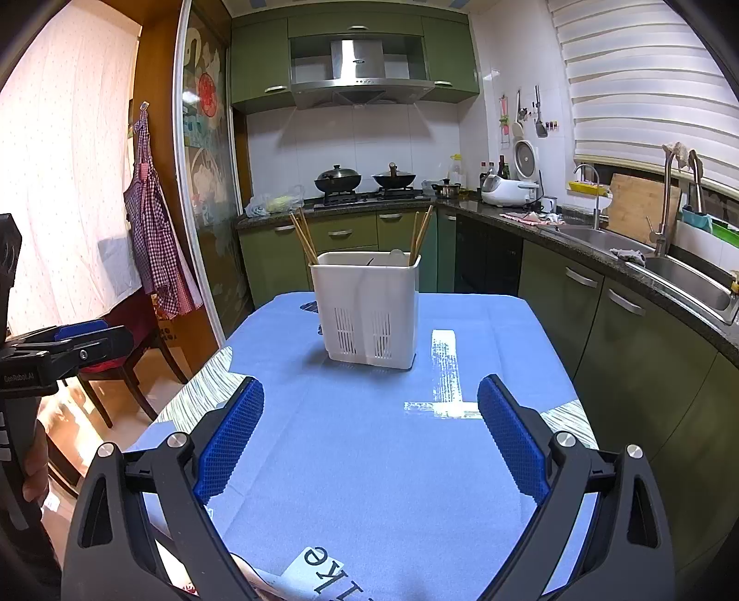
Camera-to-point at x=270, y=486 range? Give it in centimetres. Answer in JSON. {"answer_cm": 24}
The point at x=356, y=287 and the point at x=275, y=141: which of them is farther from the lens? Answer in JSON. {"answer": "point at x=275, y=141"}
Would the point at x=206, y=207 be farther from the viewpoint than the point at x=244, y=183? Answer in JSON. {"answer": false}
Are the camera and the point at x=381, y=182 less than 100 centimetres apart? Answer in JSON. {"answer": false}
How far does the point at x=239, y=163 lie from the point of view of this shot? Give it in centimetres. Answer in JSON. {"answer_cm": 166}
